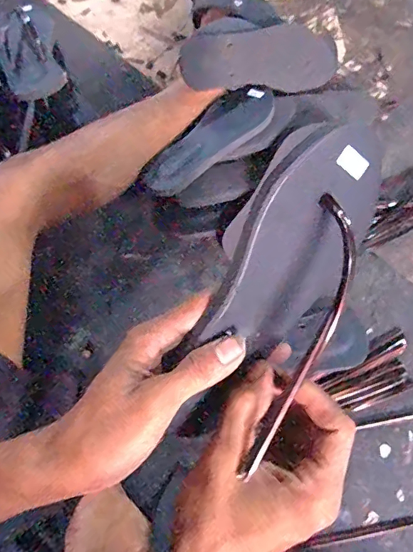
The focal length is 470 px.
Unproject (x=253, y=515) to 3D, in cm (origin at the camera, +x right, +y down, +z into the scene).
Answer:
(2.7, 13.4, 27.2)

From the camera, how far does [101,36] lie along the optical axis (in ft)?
2.504

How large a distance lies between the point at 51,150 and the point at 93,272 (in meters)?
0.153

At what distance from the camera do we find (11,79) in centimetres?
60.1

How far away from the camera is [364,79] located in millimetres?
695

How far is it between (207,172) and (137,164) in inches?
3.63

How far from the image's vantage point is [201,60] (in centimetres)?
64.9

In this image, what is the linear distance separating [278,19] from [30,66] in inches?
13.84

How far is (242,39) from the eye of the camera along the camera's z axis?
2.107 feet

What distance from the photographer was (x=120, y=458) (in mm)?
272

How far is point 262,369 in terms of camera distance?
308mm

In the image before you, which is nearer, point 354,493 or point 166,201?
point 354,493

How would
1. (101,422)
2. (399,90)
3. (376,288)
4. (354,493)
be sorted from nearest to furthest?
(101,422) → (354,493) → (376,288) → (399,90)

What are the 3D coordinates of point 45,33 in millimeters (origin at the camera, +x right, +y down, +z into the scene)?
(-232, -351, 670)

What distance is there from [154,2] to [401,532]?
85.6cm

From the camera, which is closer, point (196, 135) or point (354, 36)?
point (196, 135)

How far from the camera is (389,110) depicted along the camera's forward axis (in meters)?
0.678

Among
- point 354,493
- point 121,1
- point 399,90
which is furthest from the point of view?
point 121,1

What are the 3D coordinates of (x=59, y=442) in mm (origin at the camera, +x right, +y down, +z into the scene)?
(-82, 93, 277)

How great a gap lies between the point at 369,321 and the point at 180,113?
37.6 cm

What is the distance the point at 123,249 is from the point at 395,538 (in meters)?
0.429

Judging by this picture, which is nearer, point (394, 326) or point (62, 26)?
point (394, 326)

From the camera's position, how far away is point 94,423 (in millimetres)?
272
